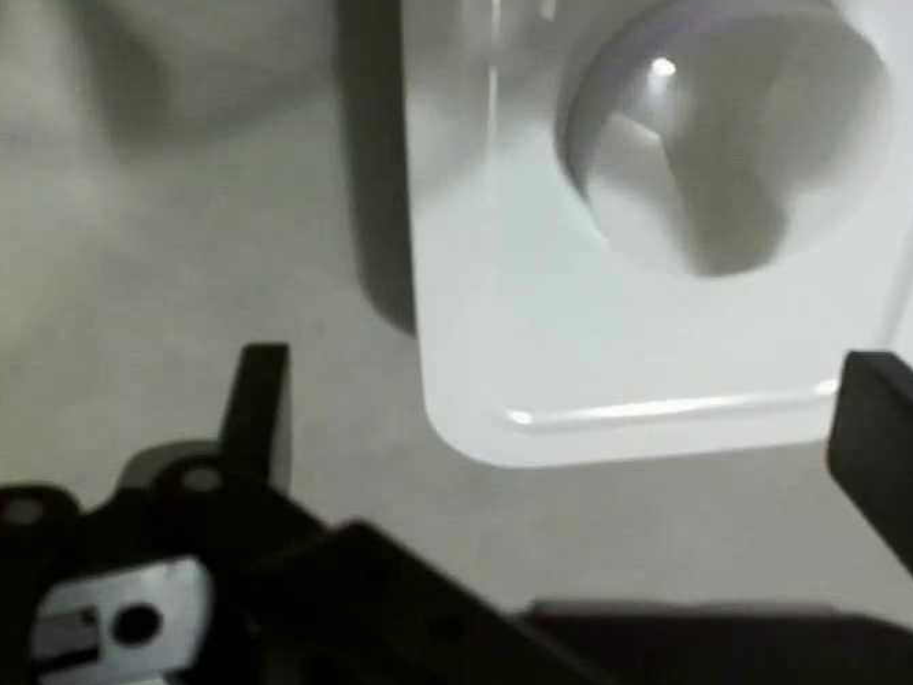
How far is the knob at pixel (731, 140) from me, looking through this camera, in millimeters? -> Approximately 165 mm.
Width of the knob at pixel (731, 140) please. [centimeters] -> 5 cm wide.
